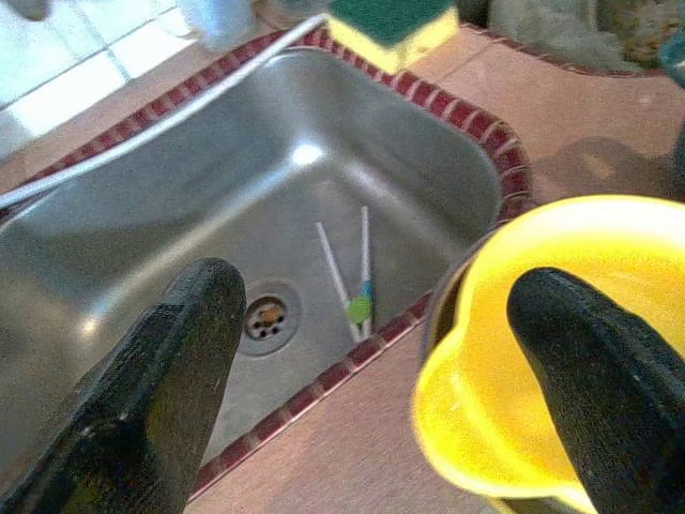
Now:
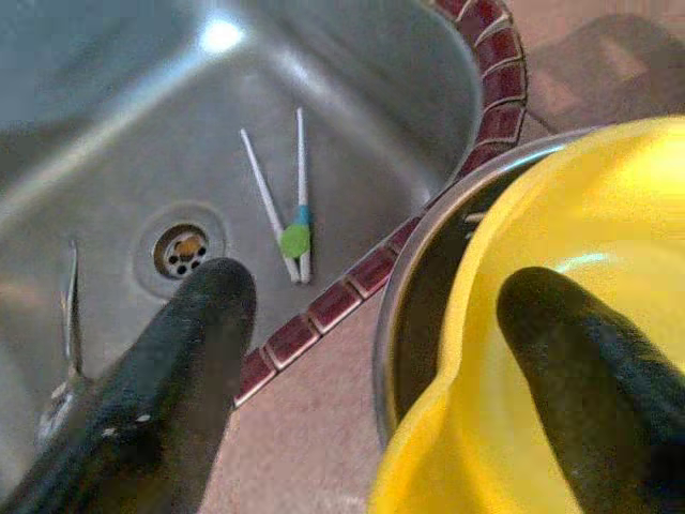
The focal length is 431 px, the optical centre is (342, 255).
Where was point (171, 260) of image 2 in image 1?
[255, 325]
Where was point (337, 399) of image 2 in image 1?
[398, 394]
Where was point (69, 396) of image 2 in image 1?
hidden
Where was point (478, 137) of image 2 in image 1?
[497, 219]
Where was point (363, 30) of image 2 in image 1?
[415, 149]
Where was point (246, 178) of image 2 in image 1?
[320, 260]
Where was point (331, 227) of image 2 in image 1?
[389, 299]
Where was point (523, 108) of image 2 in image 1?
[529, 199]
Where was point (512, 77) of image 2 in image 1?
[520, 178]
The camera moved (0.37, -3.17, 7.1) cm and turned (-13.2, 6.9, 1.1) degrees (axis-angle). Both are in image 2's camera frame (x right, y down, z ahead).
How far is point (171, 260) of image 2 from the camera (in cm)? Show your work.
Match in image 1: (255, 325)
Lens distortion: small
Without the rotation = (255, 325) rotated by (13.2, -6.9, -1.1) degrees = (201, 228)
Parallax in y = 228 - 260 = -32 px
Pixels from centre = 228 - 255 = -27 px
Depth = (focal length · move down - pixels from centre · move ahead) / parallax = (431 · (-3.17) - (-27) · 7.1) / (-32) = (-1366.27 - (-191.7)) / (-32) = -1174.57 / (-32) = 36.7 cm
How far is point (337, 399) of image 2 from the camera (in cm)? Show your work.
Match in image 1: (398, 394)
Lens distortion: small
Without the rotation = (398, 394) rotated by (13.2, -6.9, -1.1) degrees = (346, 289)
Parallax in y = 289 - 399 = -110 px
Pixels from centre = 289 - 255 = 34 px
Depth = (focal length · move down - pixels from centre · move ahead) / parallax = (431 · (-3.17) - 34 · 7.1) / (-110) = (-1366.27 - 241.4) / (-110) = -1607.67 / (-110) = 14.6 cm
